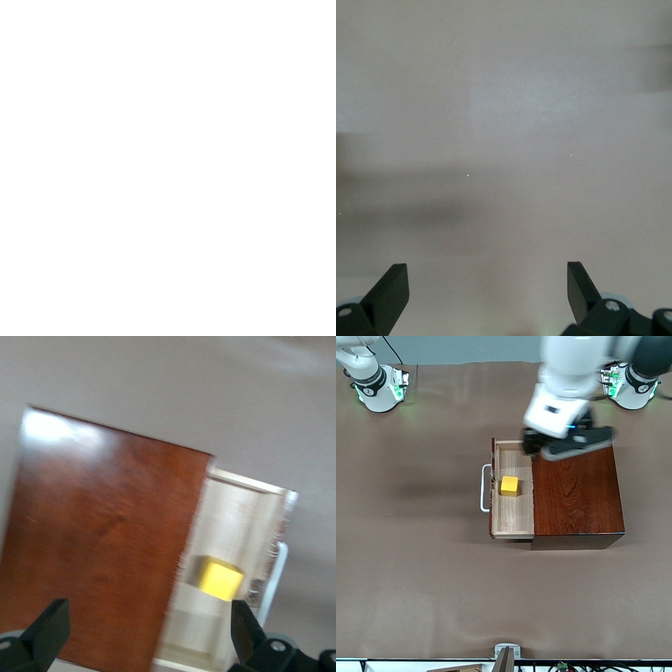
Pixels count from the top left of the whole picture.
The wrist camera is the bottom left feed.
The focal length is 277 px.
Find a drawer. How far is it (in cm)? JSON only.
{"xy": [237, 520], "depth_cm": 46.0}
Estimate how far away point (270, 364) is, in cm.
55.9
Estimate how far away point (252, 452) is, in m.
0.57
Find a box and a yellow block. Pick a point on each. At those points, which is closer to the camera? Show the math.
Box: at (94, 550), depth ~ 38.4 cm
Yellow block: at (215, 578), depth ~ 44.1 cm
Depths: 38.4 < 44.1
Closer to the camera: box
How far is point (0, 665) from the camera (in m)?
0.09
